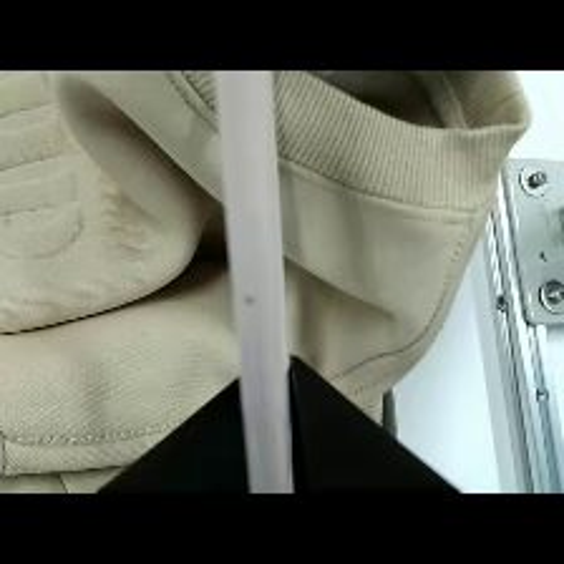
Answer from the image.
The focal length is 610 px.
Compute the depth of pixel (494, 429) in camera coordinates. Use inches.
about 13.4 inches
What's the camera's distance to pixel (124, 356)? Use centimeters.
about 22.8 centimeters
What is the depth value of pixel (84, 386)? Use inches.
about 8.8 inches
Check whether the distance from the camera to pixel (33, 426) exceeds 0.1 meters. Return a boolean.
true
